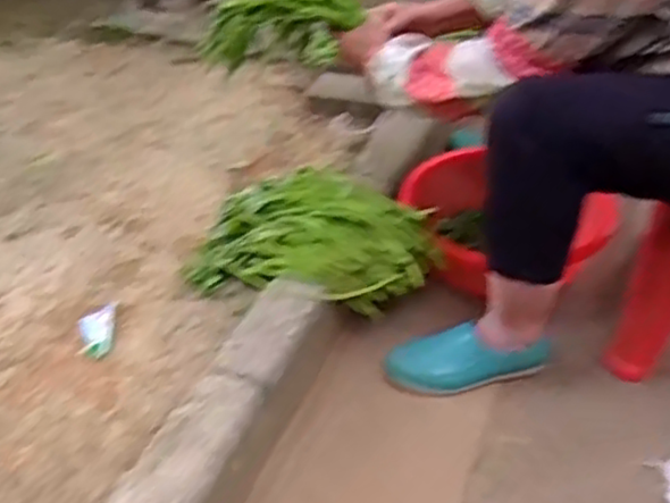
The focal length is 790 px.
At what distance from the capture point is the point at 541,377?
1.19 metres

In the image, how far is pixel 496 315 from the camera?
43.50 inches

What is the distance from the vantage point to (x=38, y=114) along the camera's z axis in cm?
182.3

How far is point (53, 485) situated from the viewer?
0.97 meters

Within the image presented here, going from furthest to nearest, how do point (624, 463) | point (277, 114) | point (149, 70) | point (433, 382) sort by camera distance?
point (149, 70) → point (277, 114) → point (433, 382) → point (624, 463)

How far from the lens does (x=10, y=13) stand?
239.4cm

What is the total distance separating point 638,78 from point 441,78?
250 millimetres

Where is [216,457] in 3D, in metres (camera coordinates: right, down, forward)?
(-0.139, 0.241, 0.929)

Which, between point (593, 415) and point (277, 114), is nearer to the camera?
point (593, 415)

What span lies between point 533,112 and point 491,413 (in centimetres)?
44.4

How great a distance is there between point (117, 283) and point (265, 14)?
50.1cm

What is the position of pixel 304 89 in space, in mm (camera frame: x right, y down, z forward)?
(-69, -374, 1825)

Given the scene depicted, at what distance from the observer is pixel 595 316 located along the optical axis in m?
1.30

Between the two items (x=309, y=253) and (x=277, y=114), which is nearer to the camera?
(x=309, y=253)

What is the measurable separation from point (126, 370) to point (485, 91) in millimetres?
651

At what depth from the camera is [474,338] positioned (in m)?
1.19

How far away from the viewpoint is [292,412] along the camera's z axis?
43.90 inches

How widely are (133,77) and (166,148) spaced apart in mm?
412

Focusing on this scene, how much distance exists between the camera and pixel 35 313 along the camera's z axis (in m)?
1.24

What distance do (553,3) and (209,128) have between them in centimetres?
95.1

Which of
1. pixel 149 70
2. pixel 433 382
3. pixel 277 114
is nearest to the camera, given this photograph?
pixel 433 382

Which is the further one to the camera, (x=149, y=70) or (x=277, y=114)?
(x=149, y=70)

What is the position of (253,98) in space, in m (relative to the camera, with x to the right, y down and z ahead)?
(-0.187, -0.353, 1.819)
